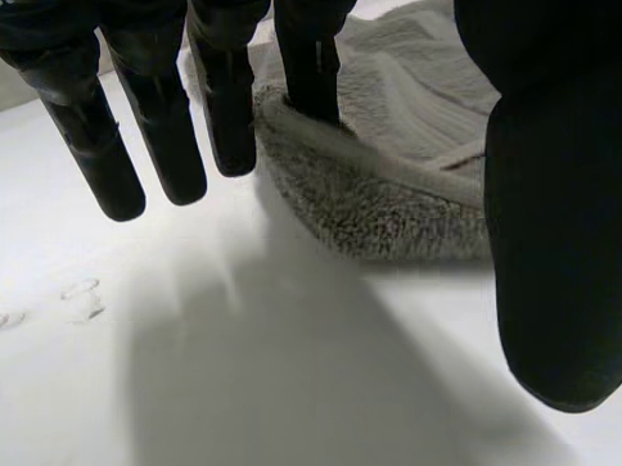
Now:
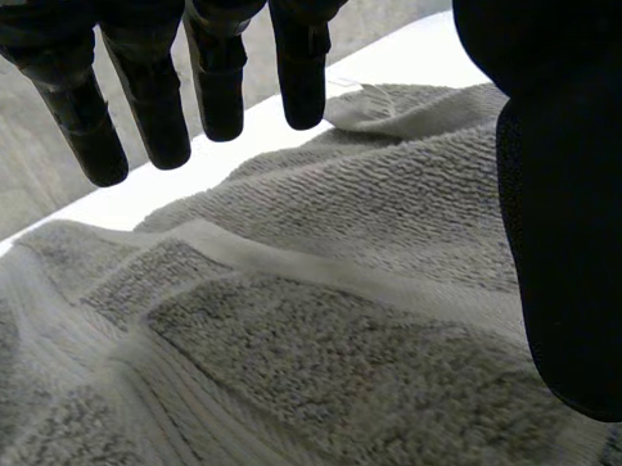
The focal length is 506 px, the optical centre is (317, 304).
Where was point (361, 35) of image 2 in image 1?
out of view
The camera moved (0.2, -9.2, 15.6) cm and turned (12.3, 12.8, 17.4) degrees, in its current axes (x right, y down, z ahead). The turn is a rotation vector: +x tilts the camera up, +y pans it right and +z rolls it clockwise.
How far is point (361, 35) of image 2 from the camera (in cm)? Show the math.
Match in image 1: out of view, so can't triangulate
Depth ≈ 77.1 cm
